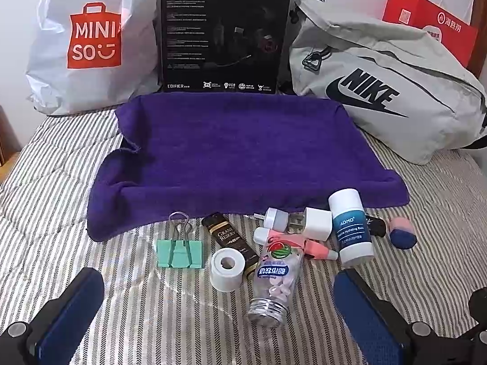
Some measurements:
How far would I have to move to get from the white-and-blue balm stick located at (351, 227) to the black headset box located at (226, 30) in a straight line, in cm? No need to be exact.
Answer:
roughly 36 centimetres
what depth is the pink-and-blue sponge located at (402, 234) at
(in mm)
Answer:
About 264 millimetres from the camera.
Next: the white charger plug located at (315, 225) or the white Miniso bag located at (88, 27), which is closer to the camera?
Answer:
That would be the white charger plug.
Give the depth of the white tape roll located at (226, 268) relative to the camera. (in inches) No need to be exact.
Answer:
The depth is 9 inches.
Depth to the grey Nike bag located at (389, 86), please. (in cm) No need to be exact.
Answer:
Its depth is about 35 centimetres.
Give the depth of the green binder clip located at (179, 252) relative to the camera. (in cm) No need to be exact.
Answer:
The depth is 25 centimetres.
